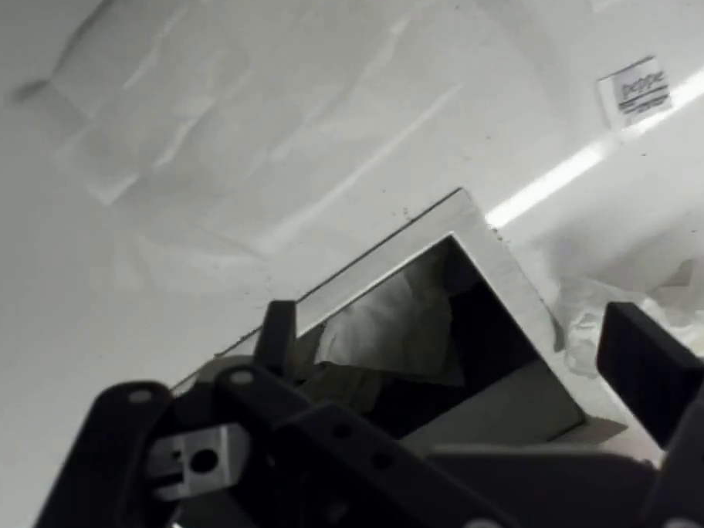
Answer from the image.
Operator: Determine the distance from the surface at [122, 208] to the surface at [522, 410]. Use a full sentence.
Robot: In the real scene, the surface at [122, 208] and the surface at [522, 410] are separated by 280 mm, point to point.
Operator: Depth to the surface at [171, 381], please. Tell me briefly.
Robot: The surface at [171, 381] sits 320 mm from the camera.
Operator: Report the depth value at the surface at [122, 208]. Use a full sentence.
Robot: The camera is separated from the surface at [122, 208] by 278 mm.
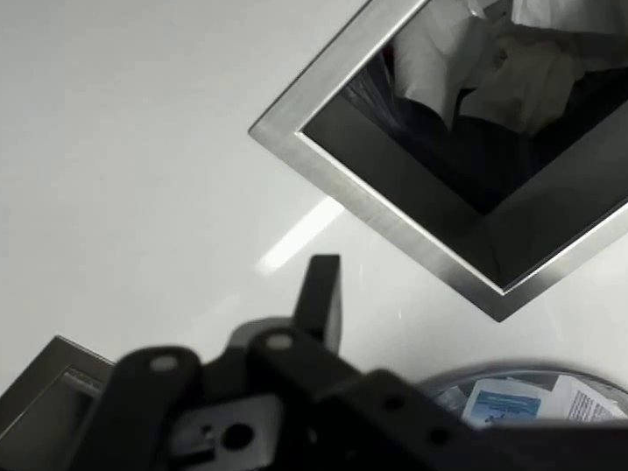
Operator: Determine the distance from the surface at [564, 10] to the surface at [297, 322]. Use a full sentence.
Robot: In the real scene, the surface at [564, 10] and the surface at [297, 322] are separated by 368 mm, point to point.
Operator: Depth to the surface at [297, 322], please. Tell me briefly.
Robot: The surface at [297, 322] sits 127 mm from the camera.
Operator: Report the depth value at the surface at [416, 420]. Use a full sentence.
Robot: The camera is separated from the surface at [416, 420] by 87 mm.
